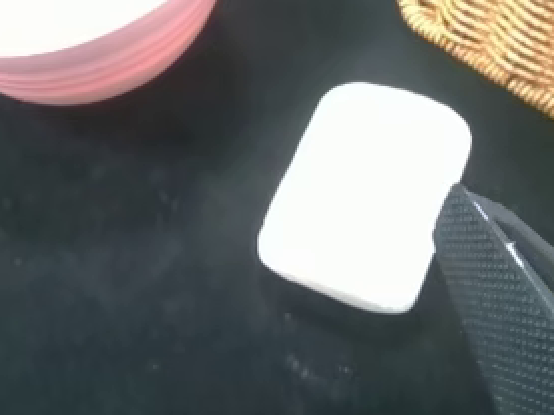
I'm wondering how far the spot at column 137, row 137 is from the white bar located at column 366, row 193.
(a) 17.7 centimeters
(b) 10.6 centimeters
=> (b) 10.6 centimeters
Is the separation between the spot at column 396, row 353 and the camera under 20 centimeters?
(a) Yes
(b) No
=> (b) No
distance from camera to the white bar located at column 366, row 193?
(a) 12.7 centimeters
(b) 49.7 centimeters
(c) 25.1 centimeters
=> (c) 25.1 centimeters
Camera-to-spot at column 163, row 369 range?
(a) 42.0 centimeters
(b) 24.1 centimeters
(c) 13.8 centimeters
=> (b) 24.1 centimeters
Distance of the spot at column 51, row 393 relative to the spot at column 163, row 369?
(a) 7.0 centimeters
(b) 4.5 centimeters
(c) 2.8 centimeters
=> (b) 4.5 centimeters
